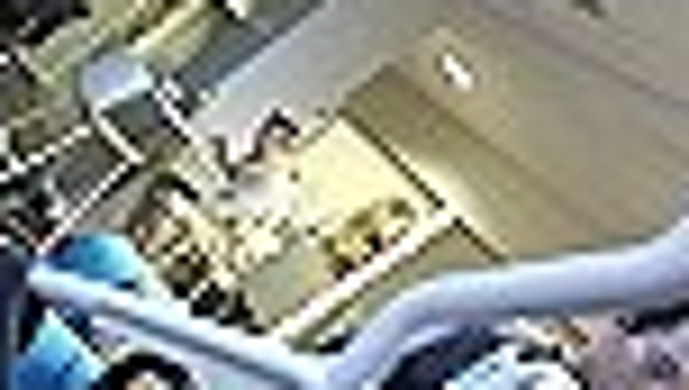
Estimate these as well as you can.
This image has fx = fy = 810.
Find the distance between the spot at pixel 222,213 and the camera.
3630 millimetres
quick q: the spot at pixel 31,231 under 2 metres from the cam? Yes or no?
No
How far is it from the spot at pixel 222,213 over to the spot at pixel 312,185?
1167 millimetres
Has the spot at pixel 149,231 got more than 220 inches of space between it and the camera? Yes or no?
No
